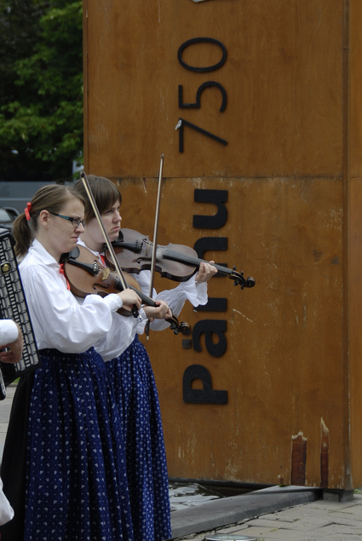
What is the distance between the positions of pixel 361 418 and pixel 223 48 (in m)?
2.39

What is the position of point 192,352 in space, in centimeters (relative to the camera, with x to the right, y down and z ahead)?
(7, 51, 737)

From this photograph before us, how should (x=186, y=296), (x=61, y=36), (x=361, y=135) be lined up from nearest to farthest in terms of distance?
(x=186, y=296), (x=361, y=135), (x=61, y=36)

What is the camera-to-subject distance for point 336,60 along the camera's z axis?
6919 mm

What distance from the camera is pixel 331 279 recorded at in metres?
6.96

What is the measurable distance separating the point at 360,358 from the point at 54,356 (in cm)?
301

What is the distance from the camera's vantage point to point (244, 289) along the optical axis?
722cm

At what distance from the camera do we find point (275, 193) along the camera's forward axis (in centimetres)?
711

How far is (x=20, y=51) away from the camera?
134 feet

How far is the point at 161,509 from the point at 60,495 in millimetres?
834

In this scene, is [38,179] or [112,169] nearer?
[112,169]

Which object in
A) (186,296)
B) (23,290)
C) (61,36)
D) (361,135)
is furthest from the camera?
(61,36)

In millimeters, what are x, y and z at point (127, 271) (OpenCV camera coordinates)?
(-255, 4, 5607)

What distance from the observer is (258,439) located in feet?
23.5

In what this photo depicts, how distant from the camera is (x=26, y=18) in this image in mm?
40765

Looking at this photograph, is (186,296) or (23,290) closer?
(23,290)

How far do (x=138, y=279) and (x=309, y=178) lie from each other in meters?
1.84

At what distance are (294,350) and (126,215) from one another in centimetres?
137

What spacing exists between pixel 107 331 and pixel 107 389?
444 mm

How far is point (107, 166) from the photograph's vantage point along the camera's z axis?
752cm

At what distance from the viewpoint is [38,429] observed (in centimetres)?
451

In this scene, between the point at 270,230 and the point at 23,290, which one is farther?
the point at 270,230

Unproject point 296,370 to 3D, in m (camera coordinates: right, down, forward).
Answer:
(0.69, 0.59, 7.07)
